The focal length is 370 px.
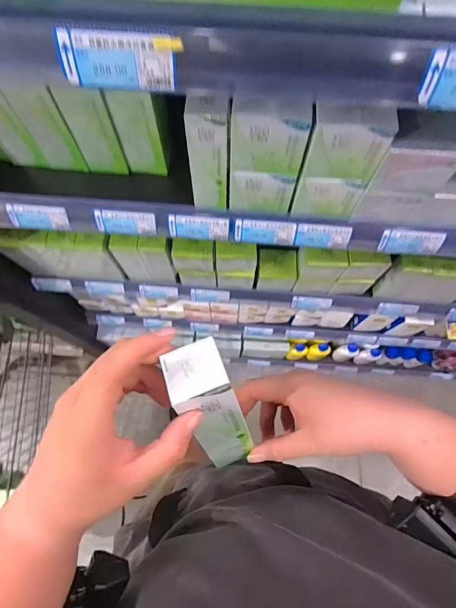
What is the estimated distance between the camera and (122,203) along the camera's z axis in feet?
1.623

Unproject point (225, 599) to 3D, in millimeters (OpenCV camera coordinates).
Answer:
(-2, 205, 260)

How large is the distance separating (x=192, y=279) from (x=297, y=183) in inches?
14.08

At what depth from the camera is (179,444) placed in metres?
0.246

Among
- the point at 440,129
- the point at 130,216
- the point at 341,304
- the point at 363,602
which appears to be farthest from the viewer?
the point at 341,304

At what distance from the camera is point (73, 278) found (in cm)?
79.1

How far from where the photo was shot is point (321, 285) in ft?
2.462

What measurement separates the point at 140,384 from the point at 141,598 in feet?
0.567

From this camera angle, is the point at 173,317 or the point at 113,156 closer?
the point at 113,156

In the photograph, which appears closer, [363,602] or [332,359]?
[363,602]

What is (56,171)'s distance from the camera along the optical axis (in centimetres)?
52.2

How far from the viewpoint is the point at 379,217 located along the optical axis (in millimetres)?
474

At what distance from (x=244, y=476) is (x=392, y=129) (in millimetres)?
400

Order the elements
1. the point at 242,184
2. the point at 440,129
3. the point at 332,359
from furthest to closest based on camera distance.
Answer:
the point at 332,359 > the point at 242,184 > the point at 440,129

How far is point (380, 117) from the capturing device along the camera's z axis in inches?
13.68

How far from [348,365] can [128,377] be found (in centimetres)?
123.7

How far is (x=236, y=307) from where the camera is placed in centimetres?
94.3

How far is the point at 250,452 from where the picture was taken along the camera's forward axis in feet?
1.144

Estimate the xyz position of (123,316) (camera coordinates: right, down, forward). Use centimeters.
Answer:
(-30.0, 3.5, 107.6)

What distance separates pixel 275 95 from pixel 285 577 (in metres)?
0.402

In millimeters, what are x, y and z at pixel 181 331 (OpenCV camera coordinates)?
(-145, 86, 1173)

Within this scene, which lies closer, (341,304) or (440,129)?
(440,129)

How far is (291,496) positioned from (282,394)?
0.332 ft
